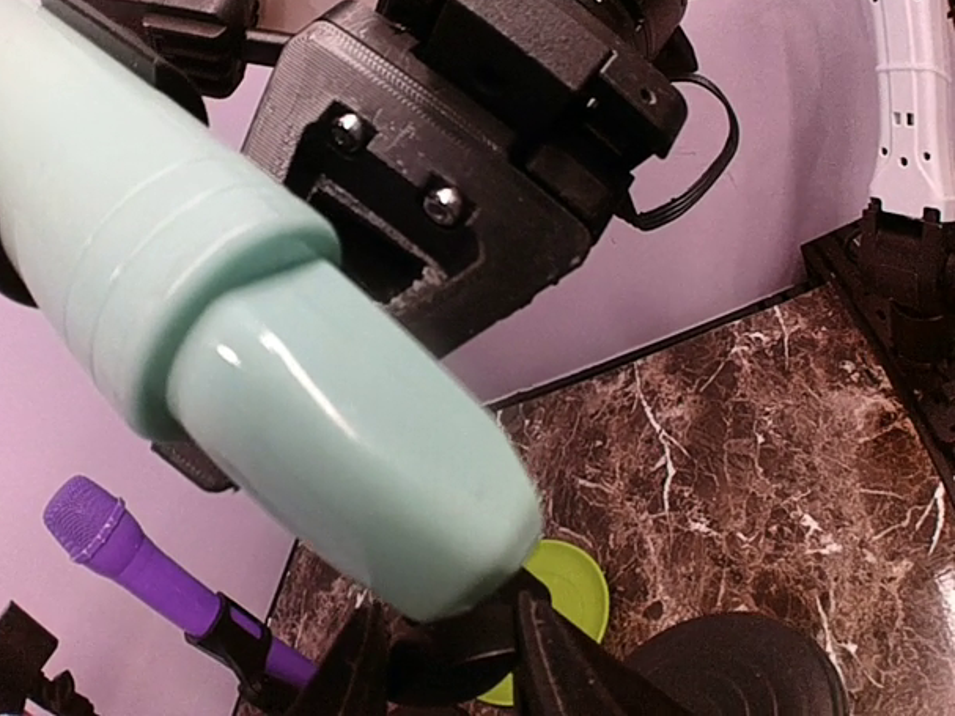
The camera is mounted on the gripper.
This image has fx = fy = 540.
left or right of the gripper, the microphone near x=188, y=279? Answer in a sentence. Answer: Horizontally, the microphone near x=188, y=279 is offset from the gripper to the left.
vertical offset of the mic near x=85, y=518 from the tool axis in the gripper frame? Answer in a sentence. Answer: The TCP, moving up or down in the gripper's frame to center on the mic near x=85, y=518, needs to go 0.101 metres down.
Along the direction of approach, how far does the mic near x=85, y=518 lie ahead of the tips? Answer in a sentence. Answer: The along-axis distance from the fingertips to the mic near x=85, y=518 works out to 0.118 metres.
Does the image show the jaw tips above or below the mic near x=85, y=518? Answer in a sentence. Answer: The jaw tips appear below the mic near x=85, y=518 in the image.
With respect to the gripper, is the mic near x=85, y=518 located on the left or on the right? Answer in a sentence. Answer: Compared with the jaws, the mic near x=85, y=518 is off to the left.
